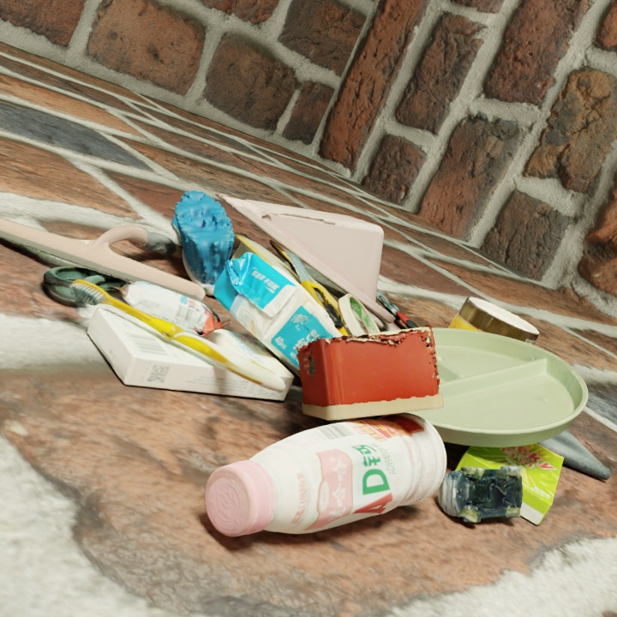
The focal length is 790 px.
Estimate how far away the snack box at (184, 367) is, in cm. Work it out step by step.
Endpoints: (88, 337), (293, 378)
Physical span ~ 17.4 cm
Span in pixels = sqrt((293 - 88)**2 + (378 - 337)**2) = 209 px
Depth = focal length * physical span / span in pixels = 790 * 17.4 / 209 = 65.8 cm
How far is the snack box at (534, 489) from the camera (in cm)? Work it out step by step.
Endpoints: (467, 449), (553, 501)
Physical span ~ 9.6 cm
Span in pixels = sqrt((553 - 467)**2 + (501 - 449)**2) = 100 px
Depth = focal length * physical span / span in pixels = 790 * 9.6 / 100 = 75.8 cm
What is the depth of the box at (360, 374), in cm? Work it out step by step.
Endpoints: (301, 383), (437, 366)
Physical span ~ 10.7 cm
Span in pixels = sqrt((437 - 301)**2 + (383 - 366)**2) = 137 px
Depth = focal length * physical span / span in pixels = 790 * 10.7 / 137 = 61.7 cm
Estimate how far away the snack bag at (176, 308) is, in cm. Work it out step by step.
Endpoints: (124, 285), (221, 327)
Physical span ~ 8.8 cm
Span in pixels = sqrt((221 - 124)**2 + (327 - 285)**2) = 106 px
Depth = focal length * physical span / span in pixels = 790 * 8.8 / 106 = 65.6 cm
